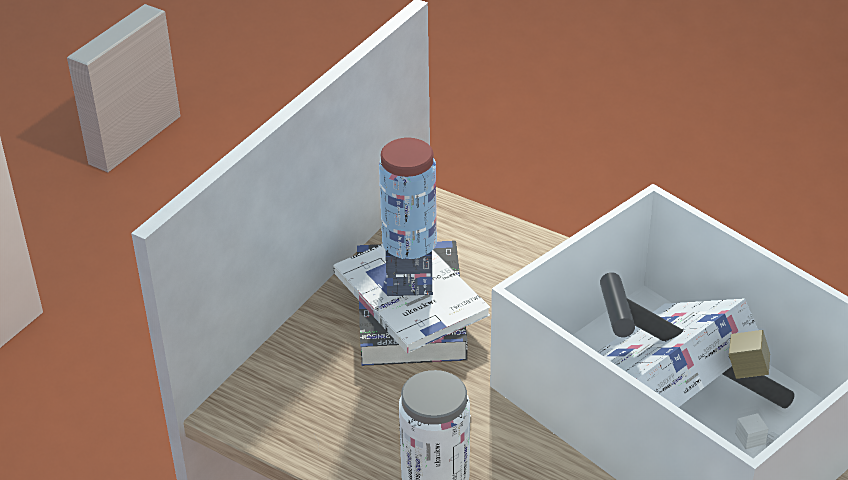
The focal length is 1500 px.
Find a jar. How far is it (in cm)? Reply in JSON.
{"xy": [408, 198], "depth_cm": 187.4}
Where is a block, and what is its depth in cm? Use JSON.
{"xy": [749, 354], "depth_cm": 178.0}
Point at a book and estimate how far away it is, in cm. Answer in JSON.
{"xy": [412, 311], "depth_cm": 197.3}
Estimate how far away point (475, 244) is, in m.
2.154
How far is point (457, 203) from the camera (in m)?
2.227
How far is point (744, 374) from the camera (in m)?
1.798
